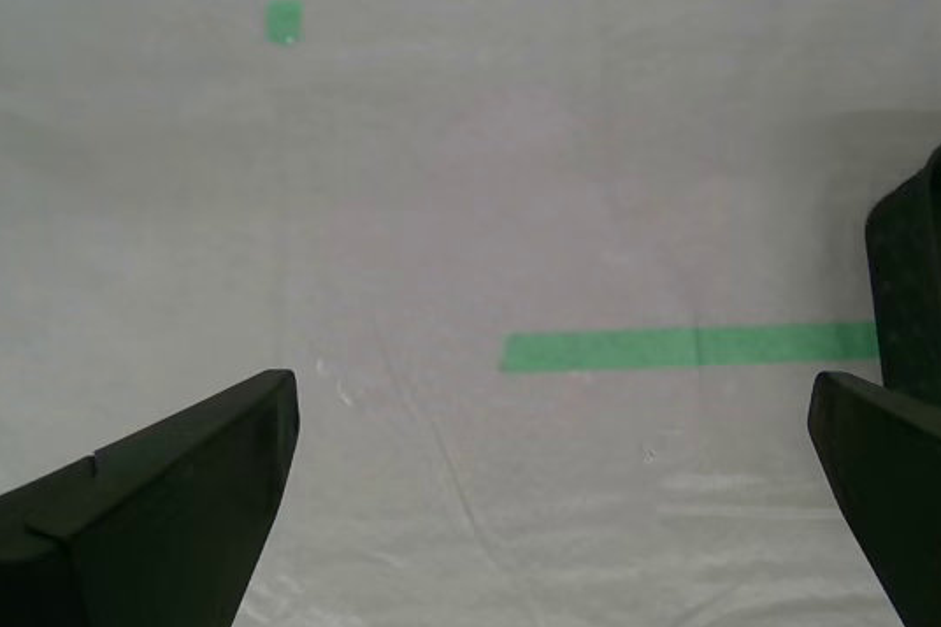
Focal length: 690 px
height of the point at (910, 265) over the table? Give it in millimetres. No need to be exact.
36 millimeters
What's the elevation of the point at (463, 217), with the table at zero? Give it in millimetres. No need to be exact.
0 millimeters
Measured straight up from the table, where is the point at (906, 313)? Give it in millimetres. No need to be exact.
27 millimeters
